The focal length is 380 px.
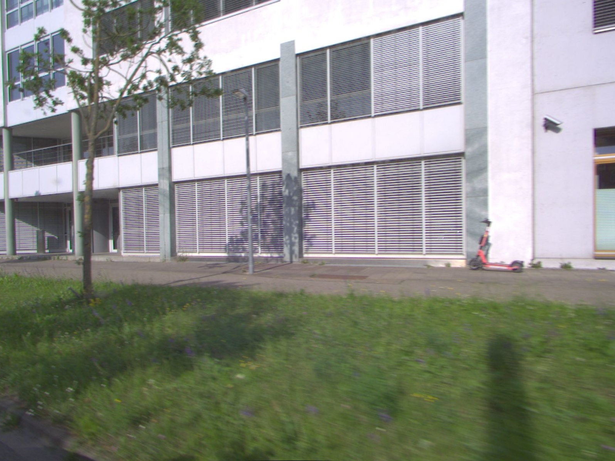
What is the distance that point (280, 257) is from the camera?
41.2ft

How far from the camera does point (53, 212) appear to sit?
21141 millimetres

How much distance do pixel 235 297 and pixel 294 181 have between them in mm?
6419

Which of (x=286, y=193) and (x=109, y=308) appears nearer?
(x=109, y=308)

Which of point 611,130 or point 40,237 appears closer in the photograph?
point 611,130

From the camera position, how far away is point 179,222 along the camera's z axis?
47.5 feet

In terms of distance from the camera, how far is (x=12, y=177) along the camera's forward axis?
18.6m

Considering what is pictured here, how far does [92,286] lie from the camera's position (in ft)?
21.7

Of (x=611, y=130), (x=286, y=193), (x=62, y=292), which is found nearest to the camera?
(x=62, y=292)

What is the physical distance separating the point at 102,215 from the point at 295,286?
16307 millimetres

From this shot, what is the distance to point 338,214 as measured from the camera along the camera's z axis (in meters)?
11.8

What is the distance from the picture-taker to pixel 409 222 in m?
11.0

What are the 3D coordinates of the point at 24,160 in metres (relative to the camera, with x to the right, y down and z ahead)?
(-17.87, -4.26, 23.08)

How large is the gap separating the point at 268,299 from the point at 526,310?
3512 mm

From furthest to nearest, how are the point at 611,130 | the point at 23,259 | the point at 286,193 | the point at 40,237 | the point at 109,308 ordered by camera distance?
the point at 40,237 → the point at 23,259 → the point at 286,193 → the point at 611,130 → the point at 109,308

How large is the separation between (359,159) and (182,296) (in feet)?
22.9

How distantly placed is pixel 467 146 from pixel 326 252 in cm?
493

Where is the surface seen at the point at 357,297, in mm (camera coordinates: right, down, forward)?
(753, 971, 5735)

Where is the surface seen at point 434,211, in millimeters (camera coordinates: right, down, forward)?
(3575, -514, 10799)

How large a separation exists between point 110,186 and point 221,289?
37.5 ft

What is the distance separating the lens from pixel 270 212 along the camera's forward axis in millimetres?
12763

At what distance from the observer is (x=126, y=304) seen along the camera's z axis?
19.8 feet

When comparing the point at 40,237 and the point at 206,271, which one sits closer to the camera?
the point at 206,271
